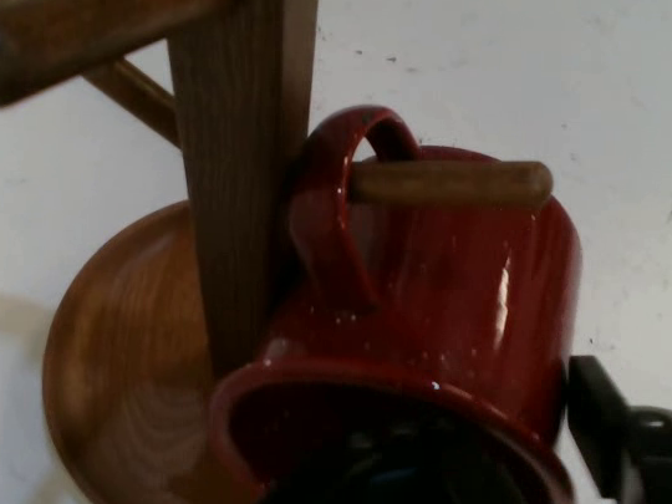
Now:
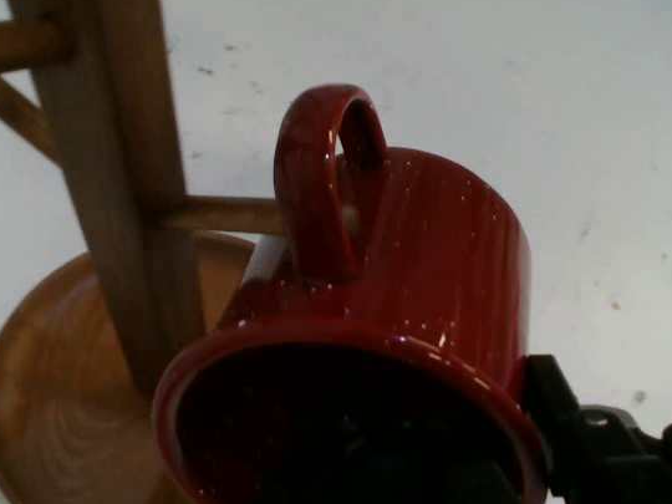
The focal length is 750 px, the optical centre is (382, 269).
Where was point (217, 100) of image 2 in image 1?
hidden
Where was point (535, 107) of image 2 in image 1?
[623, 72]
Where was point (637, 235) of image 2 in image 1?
out of view
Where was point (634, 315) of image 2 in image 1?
out of view
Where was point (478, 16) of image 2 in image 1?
out of view
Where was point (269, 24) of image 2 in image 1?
out of view
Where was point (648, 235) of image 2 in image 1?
out of view
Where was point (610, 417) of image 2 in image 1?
on the gripper
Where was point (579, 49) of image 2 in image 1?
[671, 10]
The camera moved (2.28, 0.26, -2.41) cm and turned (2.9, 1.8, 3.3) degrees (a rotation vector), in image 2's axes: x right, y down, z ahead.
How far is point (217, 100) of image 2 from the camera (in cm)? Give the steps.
Same point in image 1: hidden, so can't triangulate
Estimated depth ≈ 42.4 cm
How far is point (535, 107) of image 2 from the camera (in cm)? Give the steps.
Same point in image 1: (623, 72)
Lens distortion: small
With the camera's turn undone = (623, 72) rotated by (-2.9, -1.8, -3.3) degrees = (584, 101)
Disparity in x = 584 − 535 = 49 px
Pixels from centre = 584 − 382 = 202 px
Depth = (focal length × move right − pixels from centre × move ahead) ÷ disparity = (750 × 2.28 − 202 × (-2.41)) ÷ 49 = (1710 − (-486.82)) ÷ 49 = 2196.82 ÷ 49 = 44.8 cm
